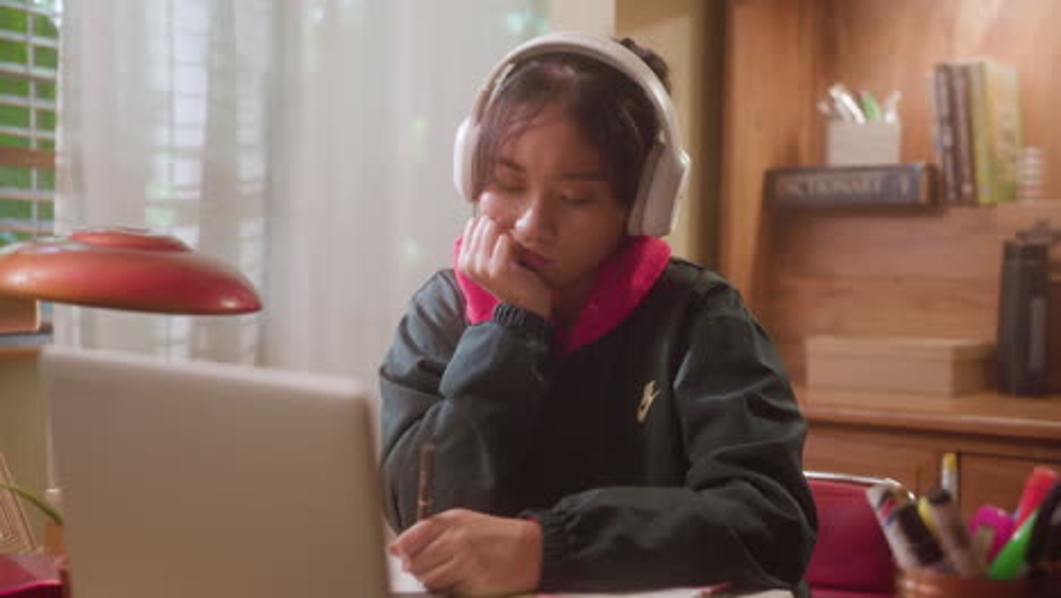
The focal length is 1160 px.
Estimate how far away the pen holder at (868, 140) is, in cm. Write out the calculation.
Edge pixels: (826, 143), (900, 143)
True span ≈ 16.6 cm
Apparent span = 900 - 826 = 74 px
Distance from the camera = focal length × true span / apparent span = 1160 × 16.6 / 74 = 260.2 cm
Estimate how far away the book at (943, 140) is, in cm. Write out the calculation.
Edge pixels: (941, 62), (949, 202)
True span ≈ 29.5 cm
Apparent span = √((949 - 941)² + (202 - 62)²) = 140 px
Distance from the camera = focal length × true span / apparent span = 1160 × 29.5 / 140 = 244.4 cm
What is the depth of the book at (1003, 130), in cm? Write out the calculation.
Edge pixels: (1000, 62), (1009, 201)
True span ≈ 29.3 cm
Apparent span = √((1009 - 1000)² + (201 - 62)²) = 139 px
Distance from the camera = focal length × true span / apparent span = 1160 × 29.3 / 139 = 244.5 cm
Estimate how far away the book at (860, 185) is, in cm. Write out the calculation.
Edge pixels: (764, 189), (934, 184)
True span ≈ 37.1 cm
Apparent span = √((934 - 764)² + (189 - 184)²) = 170 px
Distance from the camera = focal length × true span / apparent span = 1160 × 37.1 / 170 = 253.2 cm
